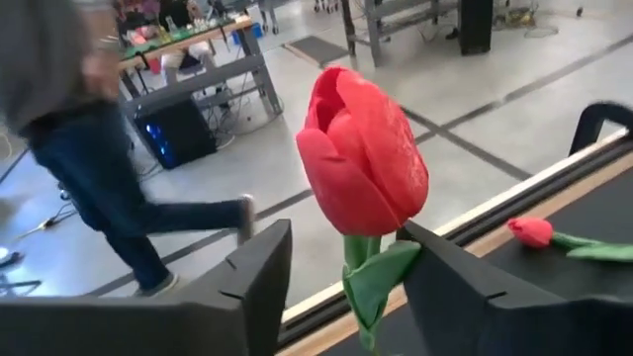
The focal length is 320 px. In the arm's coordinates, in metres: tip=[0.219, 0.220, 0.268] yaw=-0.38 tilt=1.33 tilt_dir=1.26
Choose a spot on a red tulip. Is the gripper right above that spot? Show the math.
Red tulip: pixel (532, 230)
Spot straight below the gripper: (348, 236)
Offset right in the image ≈ 0.189 m
Offset up in the image ≈ 0.200 m
Image right, in the arm's axes = (cos(yaw), sin(yaw)) = (cos(-0.38), sin(-0.38)) = (0.929, -0.371)
Image up, in the arm's axes = (-sin(yaw), cos(yaw)) = (0.371, 0.929)
Move = offset right × image right + offset up × image up = 0.189 × (0.929, -0.371) + 0.200 × (0.371, 0.929) = (0.250, 0.116) m
Target = tip + move = (0.219, 0.220) + (0.250, 0.116) = (0.469, 0.336) m
Length of the move = √(0.250² + 0.116²) = 0.276 m
Lined up (within 0.02 m)? 0.276 ≥ 0.02, so no
